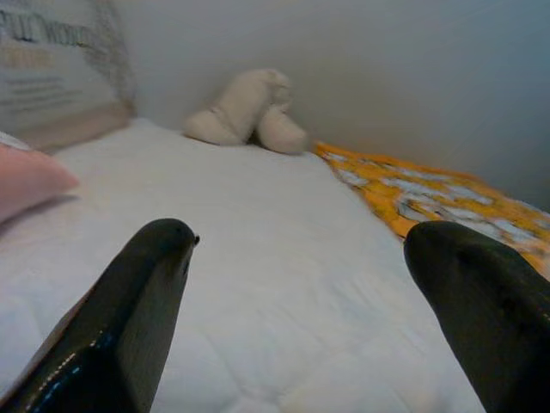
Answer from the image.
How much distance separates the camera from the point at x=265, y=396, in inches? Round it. 14 in
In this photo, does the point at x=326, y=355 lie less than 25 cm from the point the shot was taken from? no
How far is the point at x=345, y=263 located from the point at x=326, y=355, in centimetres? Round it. 23 cm
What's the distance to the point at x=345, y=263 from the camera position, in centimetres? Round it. 63 cm
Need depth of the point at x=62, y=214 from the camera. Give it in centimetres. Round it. 58 cm
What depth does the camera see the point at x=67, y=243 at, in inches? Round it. 20 in
